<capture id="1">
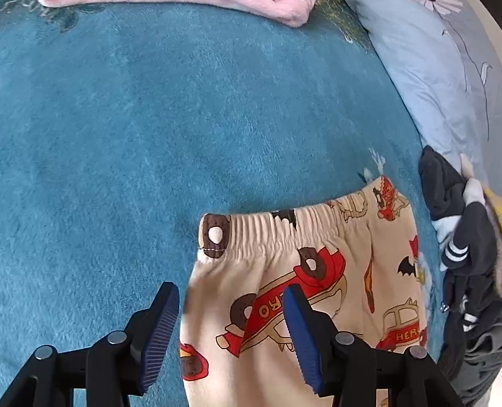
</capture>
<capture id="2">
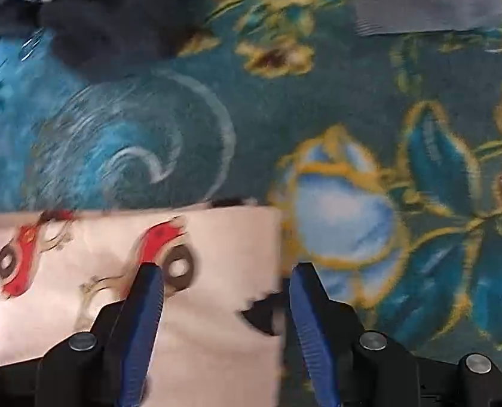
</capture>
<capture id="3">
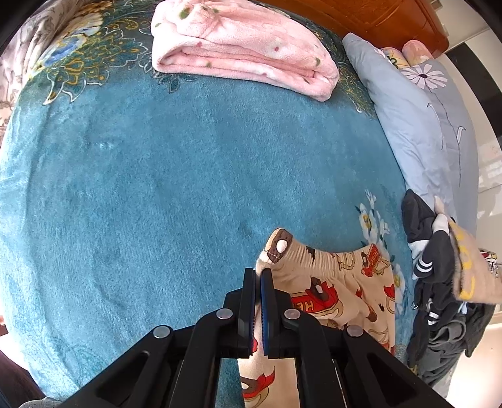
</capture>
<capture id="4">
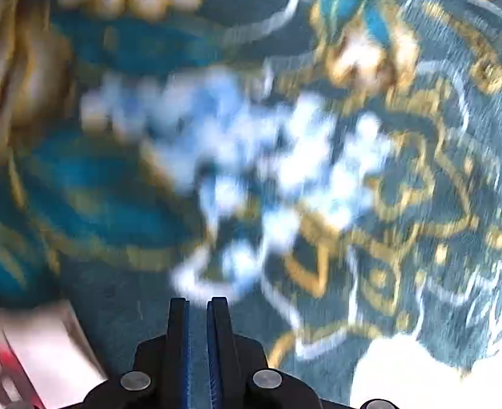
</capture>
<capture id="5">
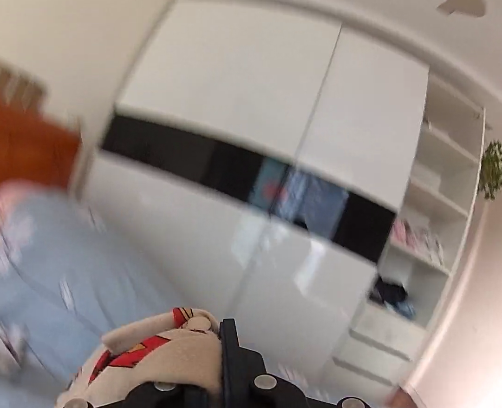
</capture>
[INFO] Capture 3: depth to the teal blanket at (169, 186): 16.3 centimeters.
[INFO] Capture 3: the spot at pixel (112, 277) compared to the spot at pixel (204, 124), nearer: The spot at pixel (112, 277).
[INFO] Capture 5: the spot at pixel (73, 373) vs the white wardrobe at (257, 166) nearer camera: The spot at pixel (73, 373).
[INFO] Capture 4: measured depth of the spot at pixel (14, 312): 12.7 centimeters.
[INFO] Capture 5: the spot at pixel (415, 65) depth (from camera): 129.4 centimeters.
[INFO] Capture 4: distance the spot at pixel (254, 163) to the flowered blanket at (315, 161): 2.6 centimeters.
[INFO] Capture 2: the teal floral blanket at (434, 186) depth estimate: 16.4 centimeters.
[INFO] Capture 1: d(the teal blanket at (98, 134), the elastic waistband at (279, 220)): 11.5 centimeters.
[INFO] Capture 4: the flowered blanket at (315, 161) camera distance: 15.2 centimeters.
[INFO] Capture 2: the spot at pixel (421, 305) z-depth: 15.6 centimeters.
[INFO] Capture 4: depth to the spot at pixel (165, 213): 14.0 centimeters.
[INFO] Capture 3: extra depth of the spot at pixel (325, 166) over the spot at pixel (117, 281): 13.5 centimeters.
